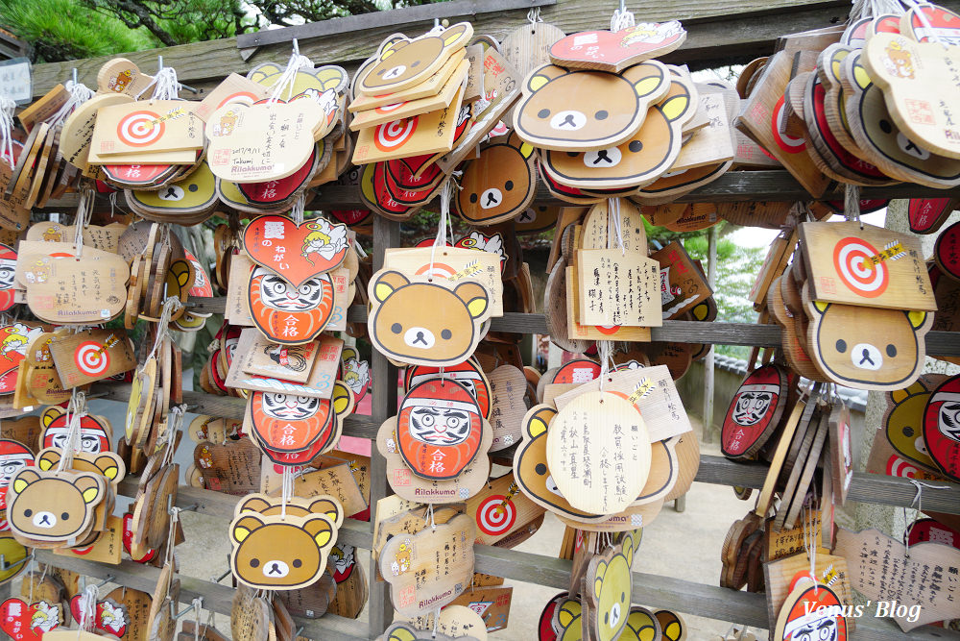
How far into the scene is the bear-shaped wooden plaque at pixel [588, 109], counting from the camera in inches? About 18.5 inches
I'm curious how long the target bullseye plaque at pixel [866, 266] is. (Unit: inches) About 3.8 inches
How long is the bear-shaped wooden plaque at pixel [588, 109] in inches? About 4.5 inches
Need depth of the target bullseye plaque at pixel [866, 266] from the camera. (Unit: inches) About 18.3 inches
